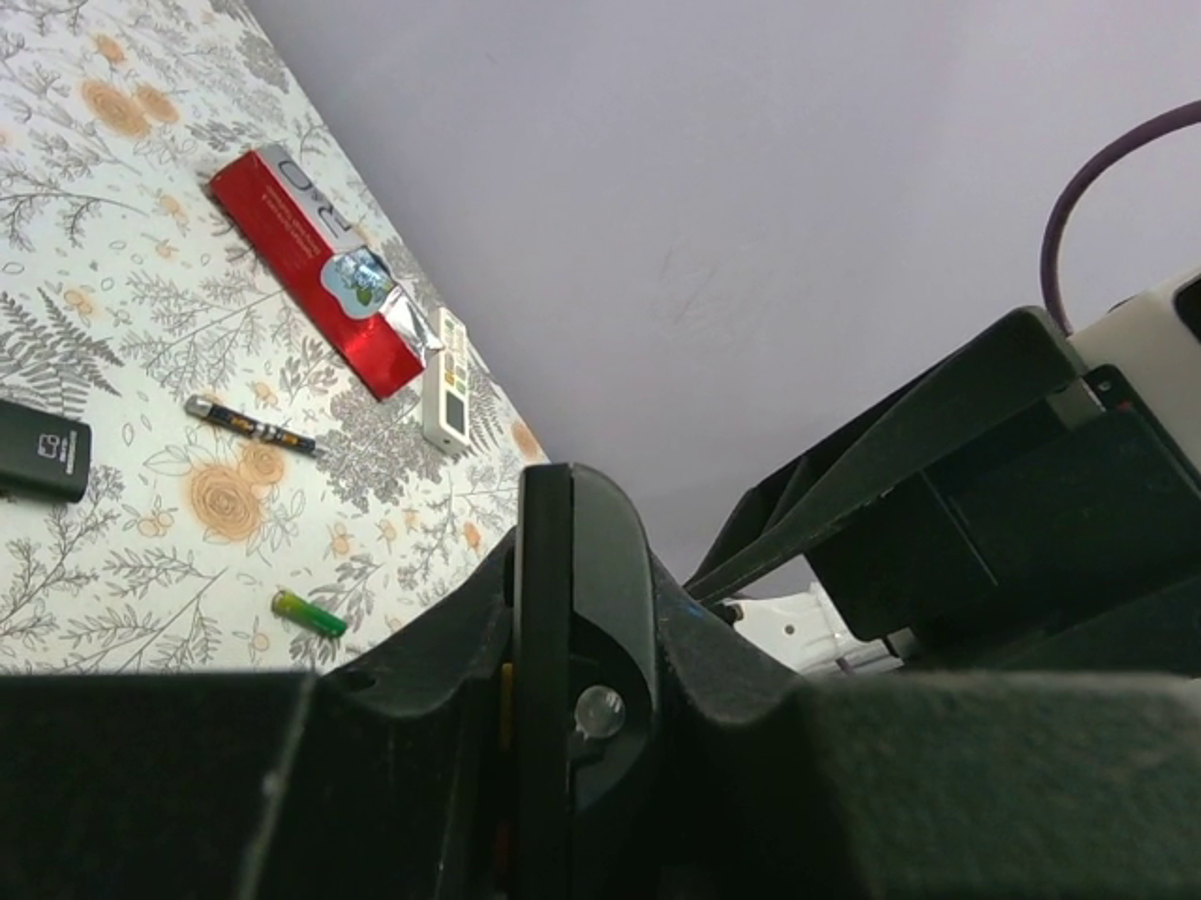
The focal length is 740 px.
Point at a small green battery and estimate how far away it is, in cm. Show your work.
Position in the image: (297, 610)
Edge pixels: (275, 598), (344, 633)
Size in the image = √((344 - 275)² + (633 - 598)²) = 77 px
Physical size ≈ 4.3 cm
Depth = focal length × physical size / size in the image = 740 × 4.3 / 77 = 41.3 cm
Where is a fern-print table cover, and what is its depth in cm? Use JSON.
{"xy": [139, 304], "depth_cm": 39.7}
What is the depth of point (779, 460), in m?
0.766
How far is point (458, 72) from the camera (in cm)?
67.9
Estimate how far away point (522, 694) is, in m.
0.071
